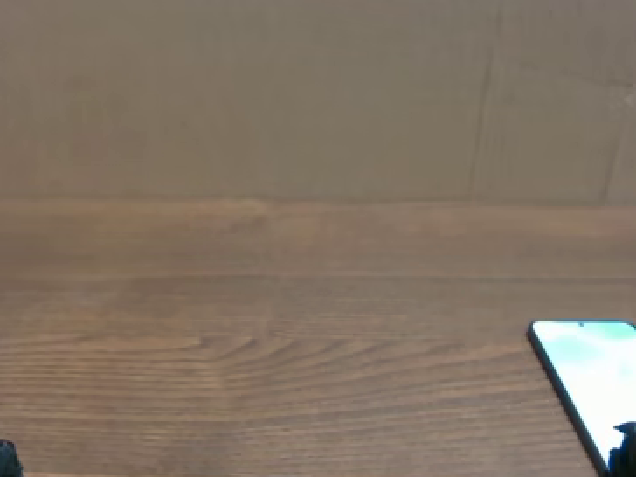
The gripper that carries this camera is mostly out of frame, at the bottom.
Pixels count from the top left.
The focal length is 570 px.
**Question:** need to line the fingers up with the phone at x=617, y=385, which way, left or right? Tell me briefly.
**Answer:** Confirmed: right.

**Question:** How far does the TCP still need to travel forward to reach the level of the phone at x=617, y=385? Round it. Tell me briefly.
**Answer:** That'd be 21 cm.

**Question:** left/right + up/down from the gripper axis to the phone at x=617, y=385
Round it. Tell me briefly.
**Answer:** Move 20 cm right and 15 cm down.

